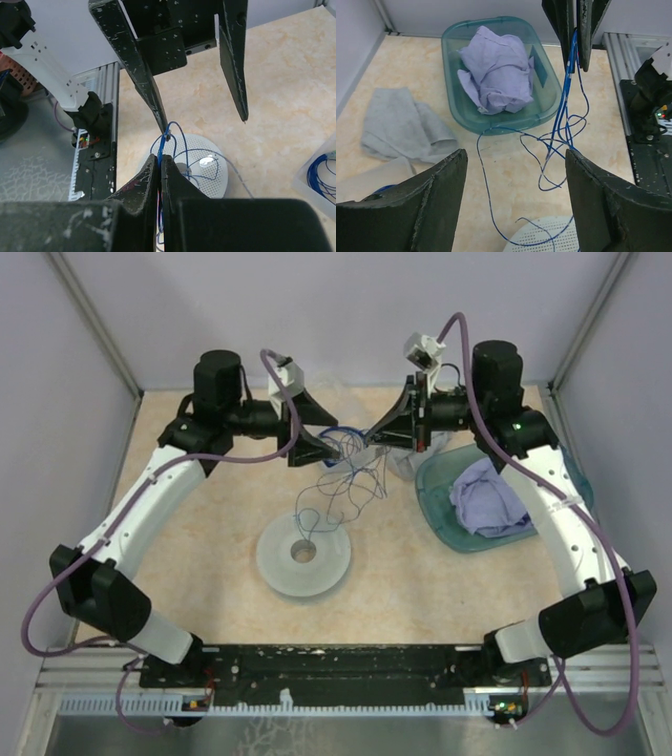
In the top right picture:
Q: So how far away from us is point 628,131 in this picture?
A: 54.0 centimetres
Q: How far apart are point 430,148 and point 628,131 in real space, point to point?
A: 46.9 centimetres
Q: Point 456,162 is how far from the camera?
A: 12.5 centimetres
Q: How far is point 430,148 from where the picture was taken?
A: 50.0 centimetres
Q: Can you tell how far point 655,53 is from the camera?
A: 44.8 centimetres
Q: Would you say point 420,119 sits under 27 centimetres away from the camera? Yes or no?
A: No
